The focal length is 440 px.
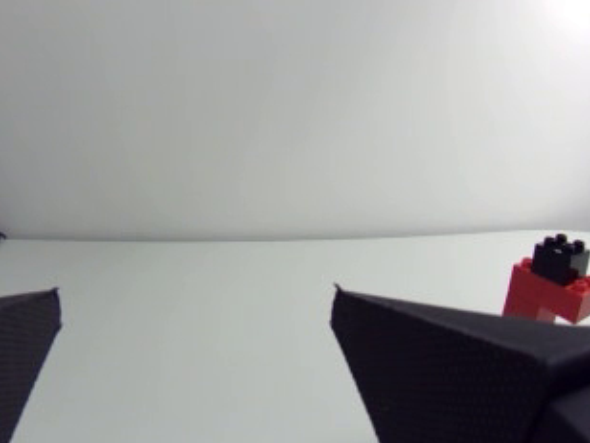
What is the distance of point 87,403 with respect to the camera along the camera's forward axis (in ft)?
1.07

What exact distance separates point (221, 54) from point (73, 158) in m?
0.33

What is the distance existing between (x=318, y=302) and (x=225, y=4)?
1.684 ft

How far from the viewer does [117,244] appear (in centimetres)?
74.5

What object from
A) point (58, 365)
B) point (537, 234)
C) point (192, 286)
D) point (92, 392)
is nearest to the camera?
point (92, 392)

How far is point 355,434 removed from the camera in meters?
0.33

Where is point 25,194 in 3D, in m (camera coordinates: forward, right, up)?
(0.702, -0.500, 0.045)

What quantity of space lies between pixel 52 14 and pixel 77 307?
1.709ft

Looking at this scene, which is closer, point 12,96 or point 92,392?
point 92,392

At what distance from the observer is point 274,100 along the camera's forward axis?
0.75 meters

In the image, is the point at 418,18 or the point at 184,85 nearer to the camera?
the point at 184,85

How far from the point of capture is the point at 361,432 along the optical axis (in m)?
0.33

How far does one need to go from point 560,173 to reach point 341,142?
0.60 metres

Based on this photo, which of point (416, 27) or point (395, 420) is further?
point (416, 27)

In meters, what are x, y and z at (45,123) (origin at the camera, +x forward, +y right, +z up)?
(0.674, -0.444, 0.175)

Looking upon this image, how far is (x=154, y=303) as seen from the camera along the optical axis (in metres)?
0.53

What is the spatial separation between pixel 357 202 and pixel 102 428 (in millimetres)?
637

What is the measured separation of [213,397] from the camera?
1.187 ft

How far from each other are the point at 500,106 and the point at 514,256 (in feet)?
1.05

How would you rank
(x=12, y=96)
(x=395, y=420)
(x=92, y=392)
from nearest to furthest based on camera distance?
(x=395, y=420) → (x=92, y=392) → (x=12, y=96)

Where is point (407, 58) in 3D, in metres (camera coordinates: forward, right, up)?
(0.778, 0.227, 0.301)

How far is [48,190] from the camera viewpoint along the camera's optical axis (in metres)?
0.71

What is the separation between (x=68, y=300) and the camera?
51.1 centimetres
